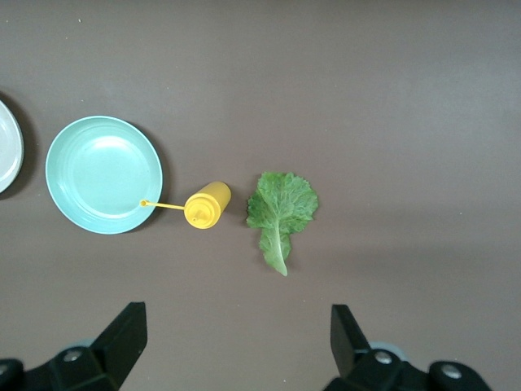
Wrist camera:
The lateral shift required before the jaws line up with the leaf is 4.8 cm right.
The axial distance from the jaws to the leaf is 36.9 cm.
